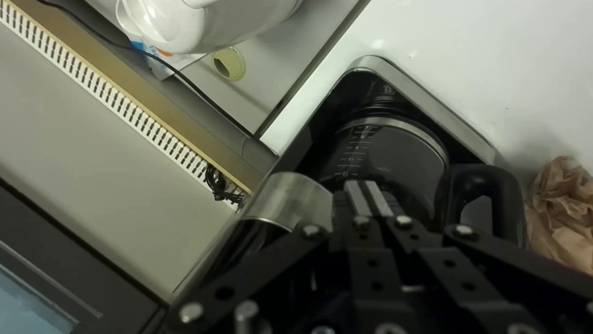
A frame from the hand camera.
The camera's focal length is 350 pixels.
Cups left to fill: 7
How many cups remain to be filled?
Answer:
7 cups
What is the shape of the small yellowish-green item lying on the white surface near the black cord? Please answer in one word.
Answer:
Round
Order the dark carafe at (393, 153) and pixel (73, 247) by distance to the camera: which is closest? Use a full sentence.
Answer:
In this photo, of the dark carafe at (393, 153) and pixel (73, 247), the one closer to the camera is the dark carafe at (393, 153).
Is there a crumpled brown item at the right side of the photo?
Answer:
Yes, a crumpled brown item is visible at the right side of the photo.
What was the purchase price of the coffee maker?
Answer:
The purchase price of the coffee maker cannot be determined from the photo.
